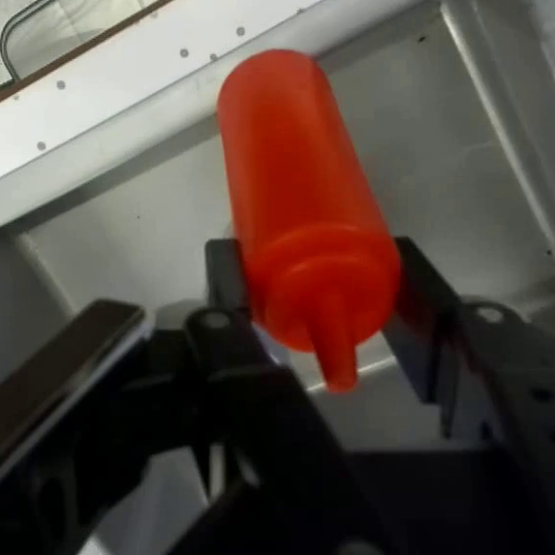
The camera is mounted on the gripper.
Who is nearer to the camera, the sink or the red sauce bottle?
The red sauce bottle.
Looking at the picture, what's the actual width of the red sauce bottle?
3.2 centimetres.
